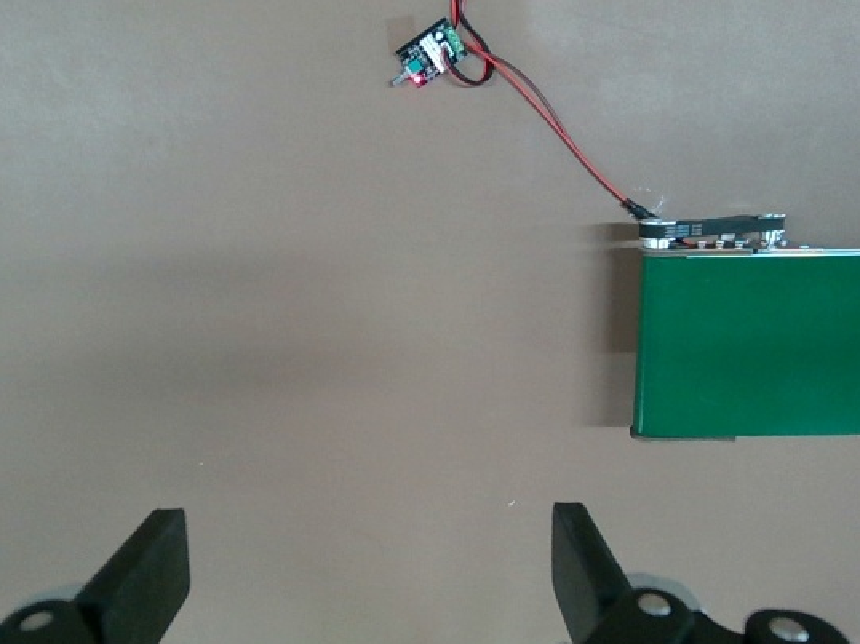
To aim directly at the small circuit board at pixel <427, 55>, the end effector must shift, in its own camera frame, up.
In the left-right direction, the small circuit board at pixel <427, 55> is displaced from the claw by 2.2 centimetres to the right.
